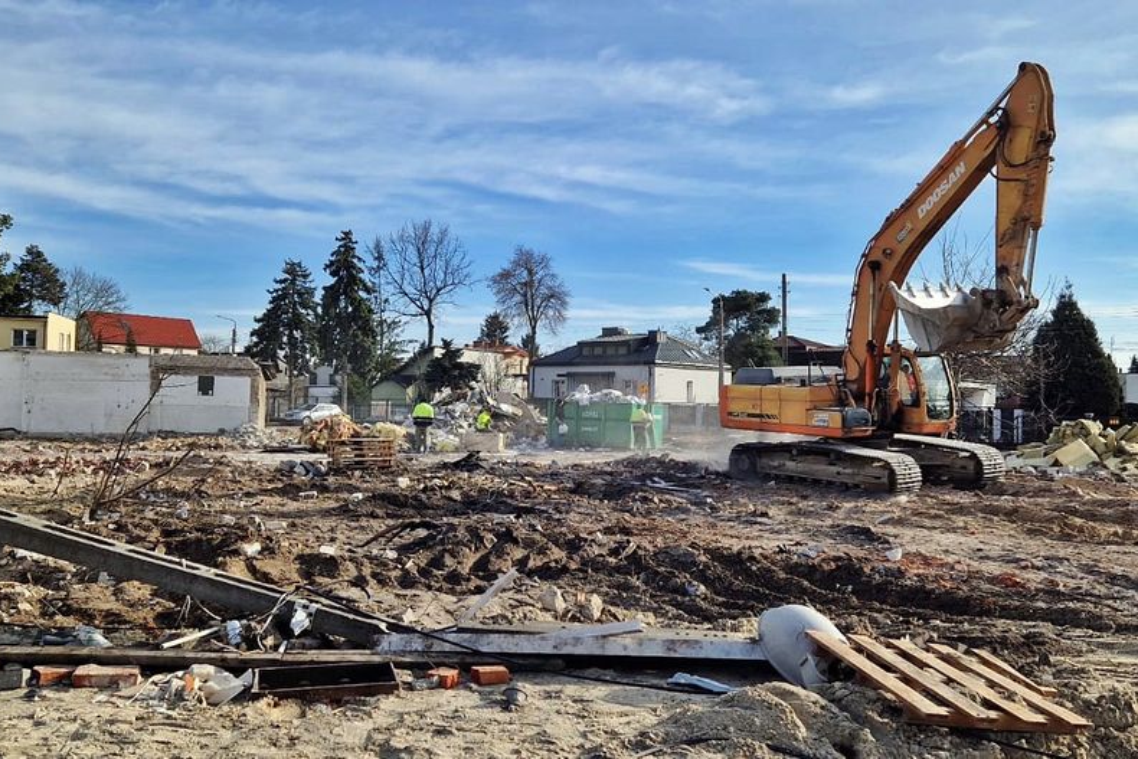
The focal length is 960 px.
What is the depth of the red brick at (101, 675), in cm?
484.4
